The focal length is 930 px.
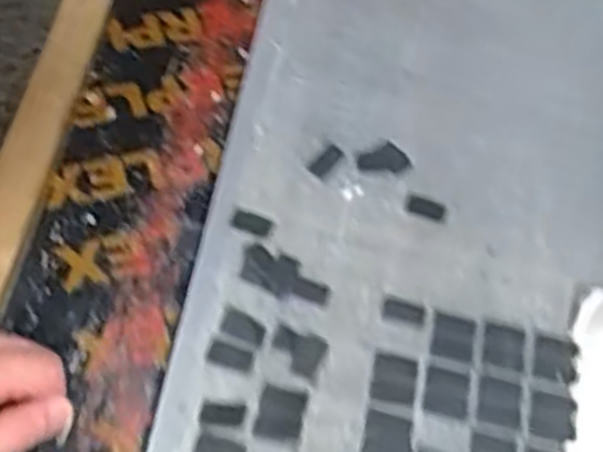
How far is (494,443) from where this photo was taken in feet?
1.879

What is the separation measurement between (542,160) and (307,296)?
0.764 feet

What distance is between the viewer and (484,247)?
643 mm

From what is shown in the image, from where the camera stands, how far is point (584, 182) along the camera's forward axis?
2.321 ft

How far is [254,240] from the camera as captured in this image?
24.13 inches

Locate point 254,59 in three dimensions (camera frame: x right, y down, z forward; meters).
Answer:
(-0.036, -0.126, 0.697)

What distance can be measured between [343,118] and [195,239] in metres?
0.143

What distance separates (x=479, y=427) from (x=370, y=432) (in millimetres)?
69

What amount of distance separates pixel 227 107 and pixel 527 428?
12.21 inches

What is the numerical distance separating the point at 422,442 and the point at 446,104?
0.868 feet

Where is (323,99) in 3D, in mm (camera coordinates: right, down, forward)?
(16, -93, 682)

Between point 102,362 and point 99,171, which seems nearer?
point 102,362

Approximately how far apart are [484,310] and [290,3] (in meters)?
0.286

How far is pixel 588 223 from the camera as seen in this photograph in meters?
0.671

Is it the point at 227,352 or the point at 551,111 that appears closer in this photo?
the point at 227,352

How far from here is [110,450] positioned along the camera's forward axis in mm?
552

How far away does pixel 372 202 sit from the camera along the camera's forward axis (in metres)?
0.647

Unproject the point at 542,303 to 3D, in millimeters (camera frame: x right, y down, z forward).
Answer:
(161, 52, 630)

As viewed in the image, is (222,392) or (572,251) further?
(572,251)

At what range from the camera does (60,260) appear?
0.610 metres

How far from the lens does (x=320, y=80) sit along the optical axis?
69.1 cm

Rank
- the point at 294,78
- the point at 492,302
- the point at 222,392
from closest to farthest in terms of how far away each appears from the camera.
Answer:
the point at 222,392, the point at 492,302, the point at 294,78

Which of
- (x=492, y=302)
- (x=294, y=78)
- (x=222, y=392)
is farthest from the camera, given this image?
(x=294, y=78)
